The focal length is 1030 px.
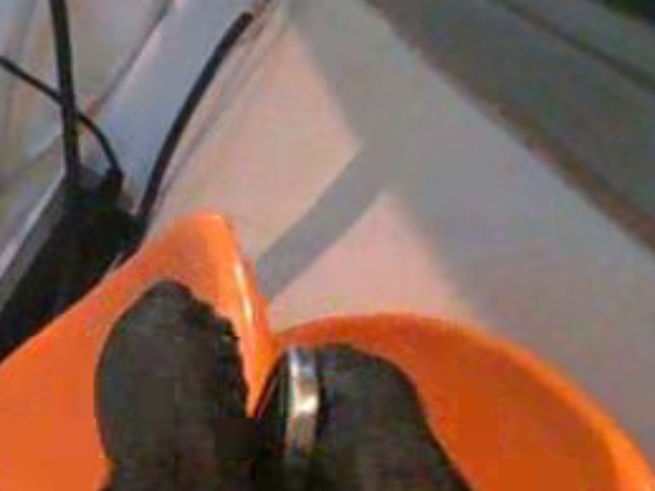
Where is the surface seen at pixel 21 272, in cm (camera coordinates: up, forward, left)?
(-1.3, 46.0, 14.2)

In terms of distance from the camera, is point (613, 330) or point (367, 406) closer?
point (367, 406)

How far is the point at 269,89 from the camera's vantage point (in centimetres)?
40.9

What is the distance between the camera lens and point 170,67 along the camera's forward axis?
47.7 cm

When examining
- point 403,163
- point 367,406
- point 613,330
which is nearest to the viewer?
point 367,406

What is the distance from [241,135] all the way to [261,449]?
0.325 meters

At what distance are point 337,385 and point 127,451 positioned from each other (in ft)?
0.072

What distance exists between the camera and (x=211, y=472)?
74 millimetres

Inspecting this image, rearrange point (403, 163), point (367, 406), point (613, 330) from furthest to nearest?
point (403, 163), point (613, 330), point (367, 406)

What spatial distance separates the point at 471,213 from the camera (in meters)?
0.244

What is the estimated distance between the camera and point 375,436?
0.082 meters

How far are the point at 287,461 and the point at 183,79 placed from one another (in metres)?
0.408

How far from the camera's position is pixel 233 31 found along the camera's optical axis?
1.495 ft

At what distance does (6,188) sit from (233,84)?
0.412 feet

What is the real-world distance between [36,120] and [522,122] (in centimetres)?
29.1

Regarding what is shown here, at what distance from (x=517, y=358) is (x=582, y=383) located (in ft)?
0.054

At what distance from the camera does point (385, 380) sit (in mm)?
93

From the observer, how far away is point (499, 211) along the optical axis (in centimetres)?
23.4

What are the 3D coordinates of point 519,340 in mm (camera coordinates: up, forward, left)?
(-19, 203, -37)

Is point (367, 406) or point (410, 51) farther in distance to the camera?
point (410, 51)

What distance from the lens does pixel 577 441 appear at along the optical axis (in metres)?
0.153

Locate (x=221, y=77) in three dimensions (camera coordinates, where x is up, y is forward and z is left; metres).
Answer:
(0.074, 0.465, 0.049)

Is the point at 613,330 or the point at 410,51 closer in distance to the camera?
the point at 613,330
